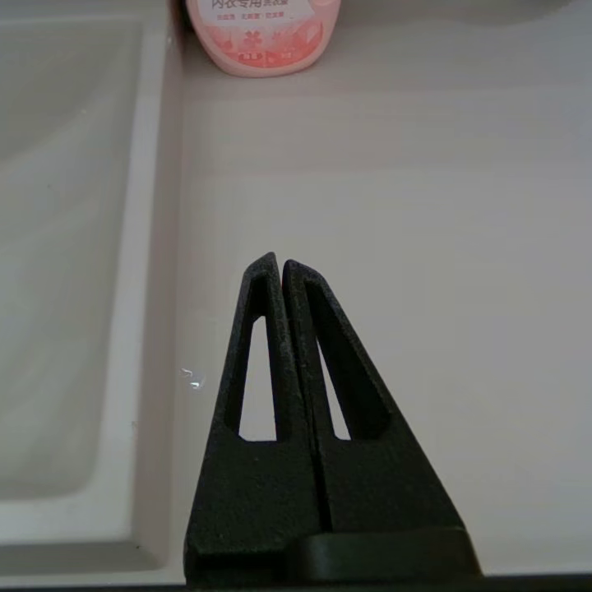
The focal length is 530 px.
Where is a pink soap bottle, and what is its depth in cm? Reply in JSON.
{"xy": [256, 34], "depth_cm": 28.2}
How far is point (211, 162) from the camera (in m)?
0.29
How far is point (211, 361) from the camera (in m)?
0.23
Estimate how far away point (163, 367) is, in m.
0.20
